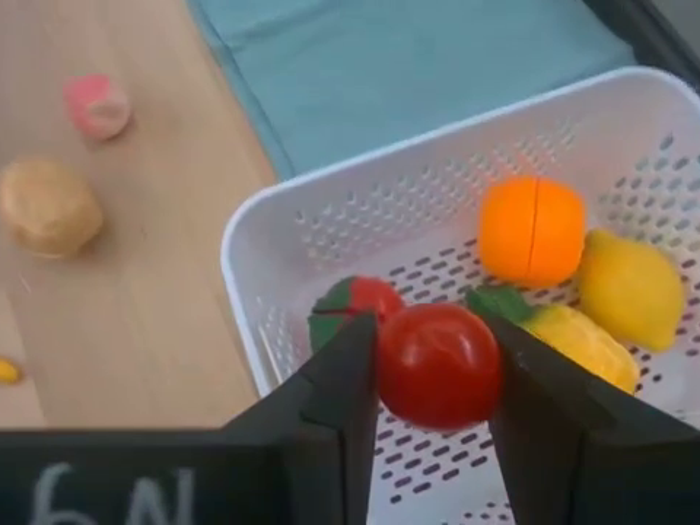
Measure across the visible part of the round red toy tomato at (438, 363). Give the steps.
Physical span ≈ 2.3 cm
Edges: (438, 304), (438, 429)
Apparent span = 429 − 304 = 125 px
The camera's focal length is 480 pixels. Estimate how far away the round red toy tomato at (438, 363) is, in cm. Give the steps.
Distance = focal length × physical span ÷ apparent span = 480 × 2.3 ÷ 125 = 8.8 cm
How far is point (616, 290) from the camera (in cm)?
21.4
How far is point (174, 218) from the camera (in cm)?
25.9
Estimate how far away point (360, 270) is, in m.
0.245
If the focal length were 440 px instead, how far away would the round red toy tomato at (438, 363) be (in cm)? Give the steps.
Distance = focal length × physical span ÷ apparent span = 440 × 2.3 ÷ 125 = 8.1 cm
